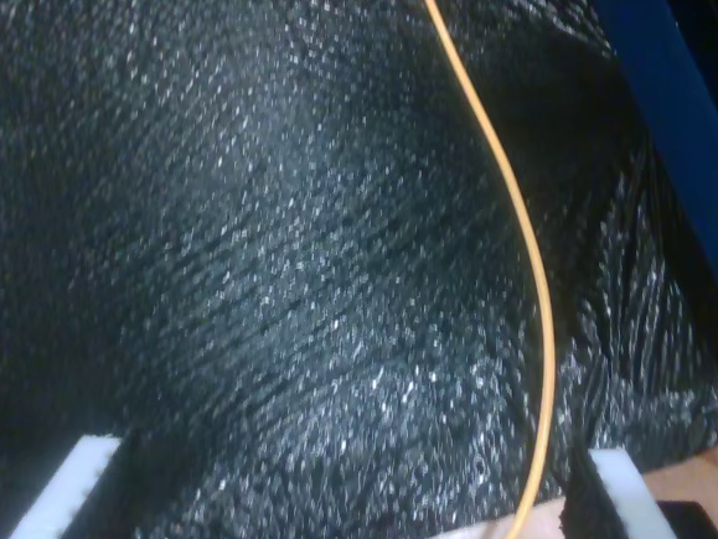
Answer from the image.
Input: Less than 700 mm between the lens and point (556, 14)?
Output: yes
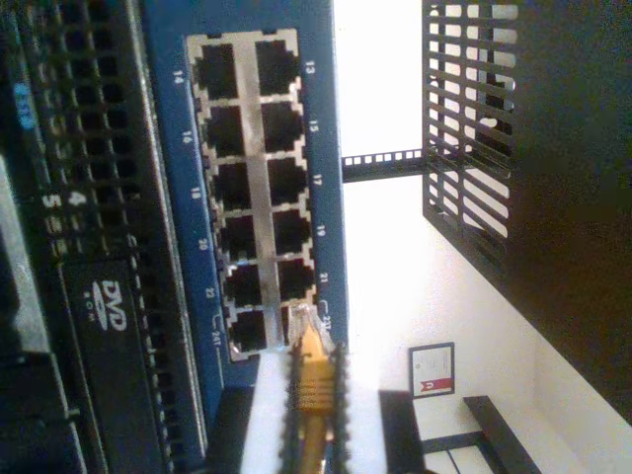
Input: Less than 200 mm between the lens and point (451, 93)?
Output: no
